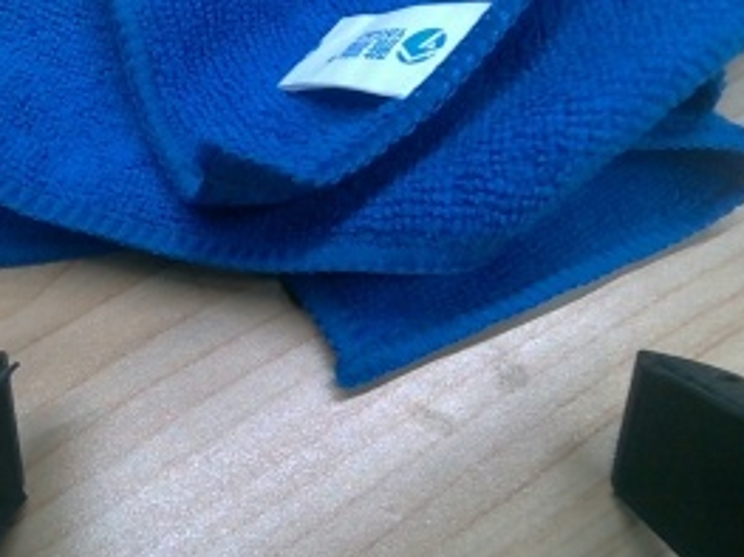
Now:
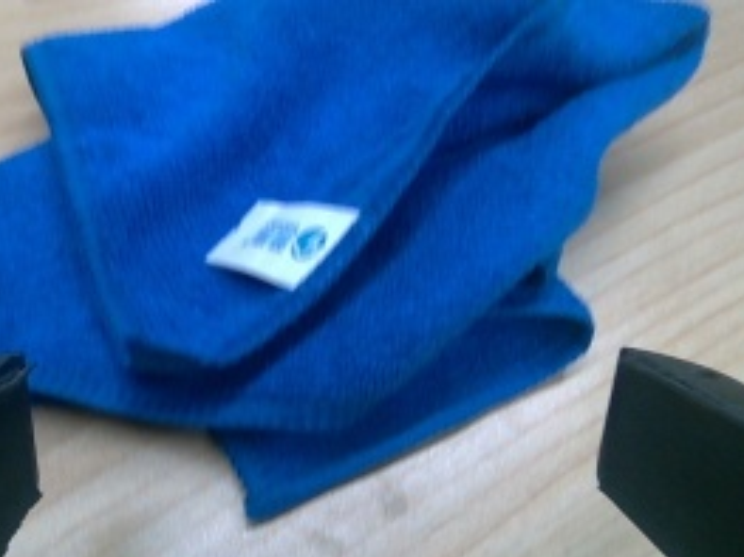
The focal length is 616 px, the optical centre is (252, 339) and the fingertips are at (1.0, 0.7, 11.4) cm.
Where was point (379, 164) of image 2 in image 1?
out of view
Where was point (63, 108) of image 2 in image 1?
out of view
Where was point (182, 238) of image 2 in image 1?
[249, 63]
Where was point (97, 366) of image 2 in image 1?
[152, 204]
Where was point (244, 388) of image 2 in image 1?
[339, 226]
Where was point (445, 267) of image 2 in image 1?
[605, 69]
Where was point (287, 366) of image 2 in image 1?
[395, 196]
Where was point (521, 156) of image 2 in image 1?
out of view
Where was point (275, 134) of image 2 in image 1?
out of view
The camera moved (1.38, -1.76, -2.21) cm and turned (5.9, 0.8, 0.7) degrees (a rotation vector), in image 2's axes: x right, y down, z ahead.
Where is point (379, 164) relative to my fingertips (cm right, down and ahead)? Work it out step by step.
In image 1: out of view, so can't triangulate
Depth ~ 14.0 cm
Right of the camera = (x - centre x) * depth / focal length = (379 - 252) * 14.0 / 616 = 2.9 cm
Down from the camera = (y - centre y) * depth / focal length = (164 - 339) * 14.0 / 616 = -4.0 cm
Offset = (right, down, depth) - fingertips = (2.9, -4.0, 14.0) - (1.0, 0.7, 11.4) = (1.9, -4.7, 2.6) cm
Is that point where the fingertips would close? no
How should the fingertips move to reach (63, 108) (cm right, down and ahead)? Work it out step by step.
In image 1: out of view, so can't triangulate
Depth ~ 15.4 cm
Right of the camera = (x - centre x) * depth / focal length = (63 - 252) * 15.4 / 616 = -4.7 cm
Down from the camera = (y - centre y) * depth / focal length = (108 - 339) * 15.4 / 616 = -5.8 cm
Offset = (right, down, depth) - fingertips = (-4.7, -5.8, 15.4) - (1.0, 0.7, 11.4) = (-5.7, -6.5, 4.0) cm
Is that point where the fingertips would close? no
